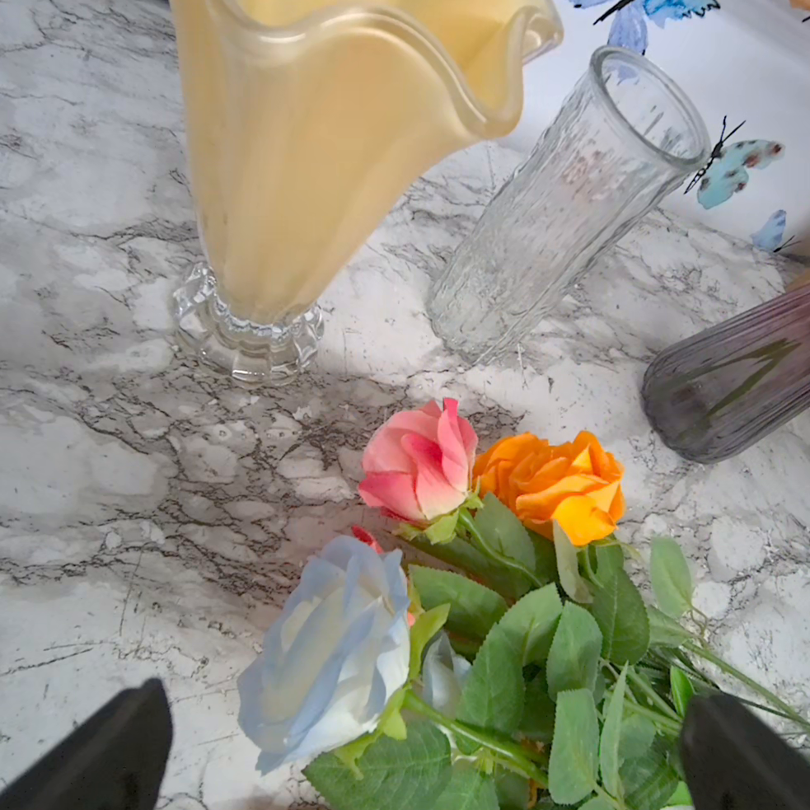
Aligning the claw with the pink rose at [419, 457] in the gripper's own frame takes 0.2 centimeters left and 5.1 centimeters down.
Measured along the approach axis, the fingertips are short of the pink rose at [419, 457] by 16.0 centimeters.
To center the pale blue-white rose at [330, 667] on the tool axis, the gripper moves 3.1 centimeters left and 6.7 centimeters down.
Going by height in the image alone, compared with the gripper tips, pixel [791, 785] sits lower.
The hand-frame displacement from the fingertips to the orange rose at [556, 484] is 6.9 centimeters right, 7.6 centimeters down and 17.5 centimeters forward.
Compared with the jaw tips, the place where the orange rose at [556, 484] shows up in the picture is higher.
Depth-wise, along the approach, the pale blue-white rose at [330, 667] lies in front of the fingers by 6.5 centimeters.
